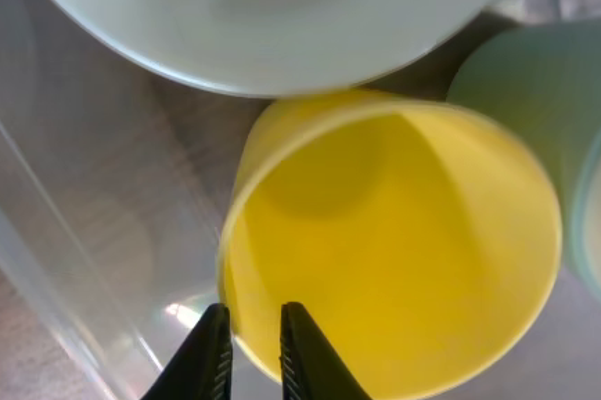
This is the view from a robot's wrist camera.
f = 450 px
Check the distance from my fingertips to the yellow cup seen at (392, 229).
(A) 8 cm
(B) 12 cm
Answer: (A)
